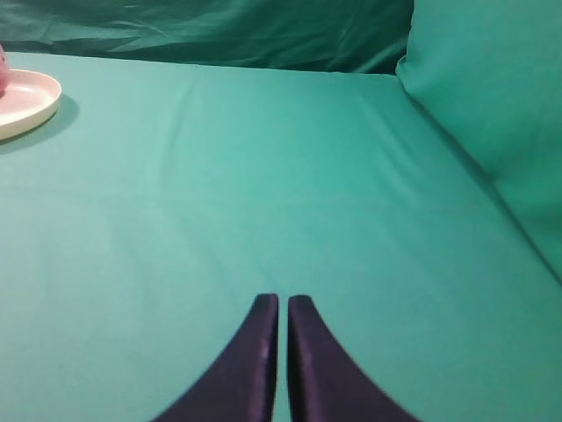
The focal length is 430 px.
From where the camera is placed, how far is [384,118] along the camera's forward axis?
0.56 m

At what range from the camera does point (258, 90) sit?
61.5 centimetres

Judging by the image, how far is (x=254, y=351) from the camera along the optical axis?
8.7 centimetres

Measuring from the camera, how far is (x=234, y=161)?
455 mm

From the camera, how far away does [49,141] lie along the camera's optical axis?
1.529 ft

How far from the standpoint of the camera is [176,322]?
0.29m

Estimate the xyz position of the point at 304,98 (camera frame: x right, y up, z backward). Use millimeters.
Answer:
(34, 147, -601)

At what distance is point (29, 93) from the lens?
1.820 feet

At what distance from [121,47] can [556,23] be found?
0.61 m

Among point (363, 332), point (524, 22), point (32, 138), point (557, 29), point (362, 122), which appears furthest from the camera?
point (362, 122)

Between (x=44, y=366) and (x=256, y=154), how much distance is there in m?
0.28

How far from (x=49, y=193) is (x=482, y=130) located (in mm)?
423

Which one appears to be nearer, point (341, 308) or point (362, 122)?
point (341, 308)

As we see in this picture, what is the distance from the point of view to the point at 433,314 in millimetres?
304

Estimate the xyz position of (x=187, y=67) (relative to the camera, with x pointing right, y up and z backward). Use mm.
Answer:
(-143, 211, -672)

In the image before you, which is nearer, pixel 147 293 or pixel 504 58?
pixel 147 293

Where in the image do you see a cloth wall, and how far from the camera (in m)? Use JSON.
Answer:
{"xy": [492, 105], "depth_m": 0.432}

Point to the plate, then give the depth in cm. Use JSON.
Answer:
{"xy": [22, 101], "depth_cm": 53.5}

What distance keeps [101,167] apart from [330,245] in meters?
0.24
